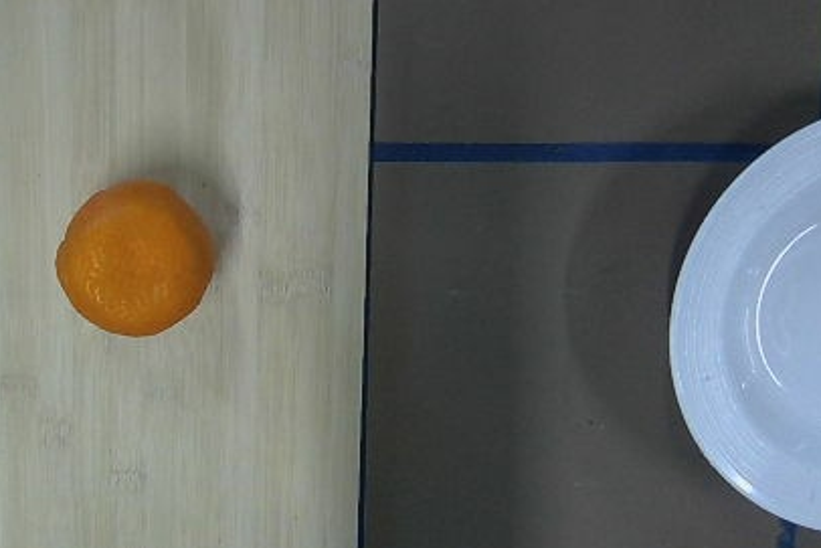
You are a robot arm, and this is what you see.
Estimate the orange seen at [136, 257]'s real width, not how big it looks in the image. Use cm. Approximately 7.3 centimeters.
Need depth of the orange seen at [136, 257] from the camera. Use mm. Approximately 420 millimeters.
